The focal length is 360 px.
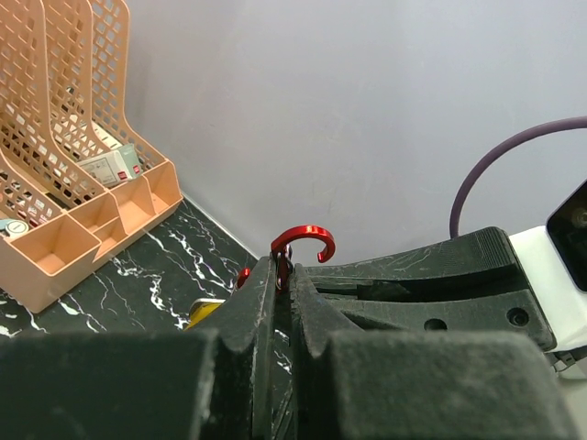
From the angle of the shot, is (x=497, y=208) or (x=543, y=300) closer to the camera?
(x=543, y=300)

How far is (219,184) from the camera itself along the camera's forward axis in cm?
78.9

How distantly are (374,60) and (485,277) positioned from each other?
51.6cm

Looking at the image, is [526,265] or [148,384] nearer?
[148,384]

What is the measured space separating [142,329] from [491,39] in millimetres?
670

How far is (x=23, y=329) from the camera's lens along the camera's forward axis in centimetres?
43.5

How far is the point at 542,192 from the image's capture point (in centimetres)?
58.6

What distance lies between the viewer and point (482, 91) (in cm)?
55.6

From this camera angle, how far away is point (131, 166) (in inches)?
22.67

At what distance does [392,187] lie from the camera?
0.668 meters

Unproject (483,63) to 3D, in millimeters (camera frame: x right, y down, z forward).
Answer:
(300, -242, 541)

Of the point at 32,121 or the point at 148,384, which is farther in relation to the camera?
the point at 32,121

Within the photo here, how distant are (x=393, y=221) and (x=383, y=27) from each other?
0.337 metres

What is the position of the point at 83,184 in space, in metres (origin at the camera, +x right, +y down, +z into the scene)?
(-0.312, -0.058, 0.549)

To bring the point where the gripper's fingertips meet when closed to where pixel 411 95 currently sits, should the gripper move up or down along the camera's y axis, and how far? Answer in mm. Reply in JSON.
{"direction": "up", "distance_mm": 229}

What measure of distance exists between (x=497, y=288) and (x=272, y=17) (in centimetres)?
60.2

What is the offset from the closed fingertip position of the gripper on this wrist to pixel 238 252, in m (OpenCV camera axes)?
(-0.101, 0.045, 0.615)

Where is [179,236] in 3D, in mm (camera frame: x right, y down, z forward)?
(-207, 26, 692)

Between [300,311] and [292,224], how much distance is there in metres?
0.682

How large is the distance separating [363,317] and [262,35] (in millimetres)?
611

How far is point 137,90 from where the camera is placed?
758 mm

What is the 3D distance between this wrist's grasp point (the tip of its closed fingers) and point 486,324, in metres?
0.090

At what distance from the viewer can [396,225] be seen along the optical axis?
2.287ft

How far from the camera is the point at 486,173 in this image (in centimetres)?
60.3

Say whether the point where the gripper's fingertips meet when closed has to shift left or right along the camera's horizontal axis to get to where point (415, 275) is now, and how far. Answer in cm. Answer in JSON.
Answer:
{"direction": "right", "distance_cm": 6.1}

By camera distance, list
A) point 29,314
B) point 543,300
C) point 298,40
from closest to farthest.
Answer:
point 543,300
point 29,314
point 298,40

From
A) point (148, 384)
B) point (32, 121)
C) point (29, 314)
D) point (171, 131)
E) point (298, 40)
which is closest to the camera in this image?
point (148, 384)
